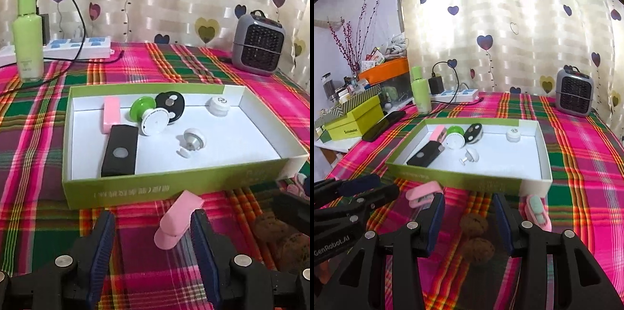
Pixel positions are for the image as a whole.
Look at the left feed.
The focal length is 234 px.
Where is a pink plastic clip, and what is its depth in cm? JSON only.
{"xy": [179, 221], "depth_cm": 15.7}
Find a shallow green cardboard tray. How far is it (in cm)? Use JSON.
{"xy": [171, 189], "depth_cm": 18.5}
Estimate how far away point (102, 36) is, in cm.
52.3
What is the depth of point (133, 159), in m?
0.20
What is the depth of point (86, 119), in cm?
26.3
